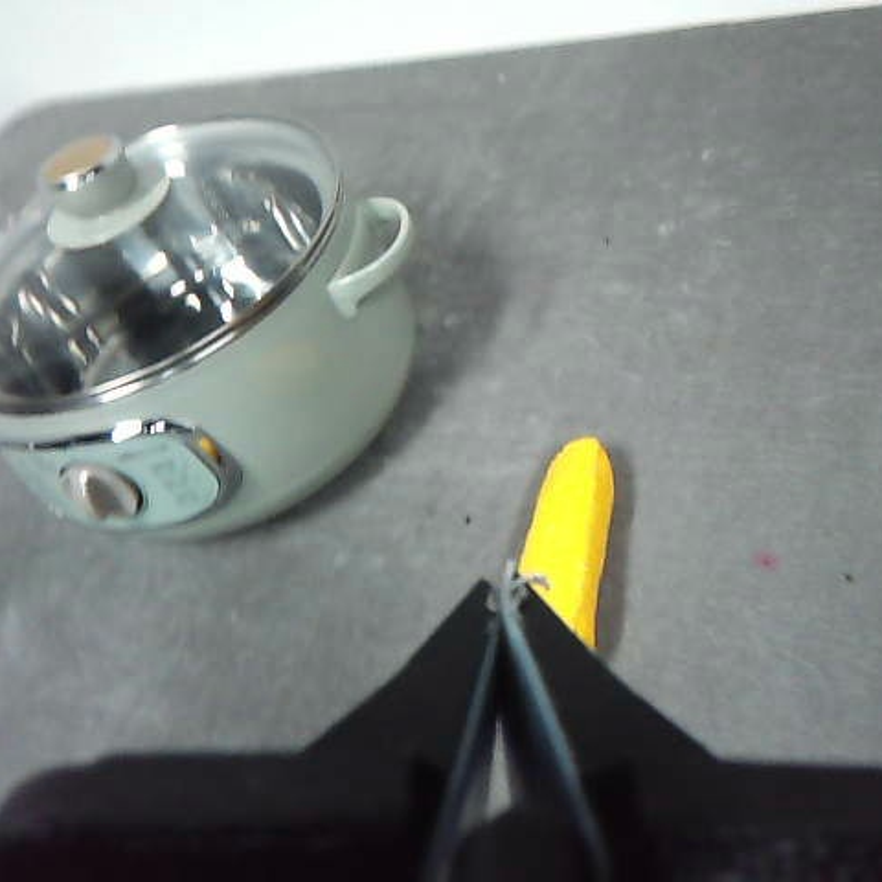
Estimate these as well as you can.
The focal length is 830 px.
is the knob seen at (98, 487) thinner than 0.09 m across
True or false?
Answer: True.
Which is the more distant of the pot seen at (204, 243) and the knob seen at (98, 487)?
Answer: The pot.
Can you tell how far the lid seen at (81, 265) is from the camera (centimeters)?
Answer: About 52.4 cm.
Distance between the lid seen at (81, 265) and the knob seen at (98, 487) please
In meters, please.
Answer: About 0.187 m.
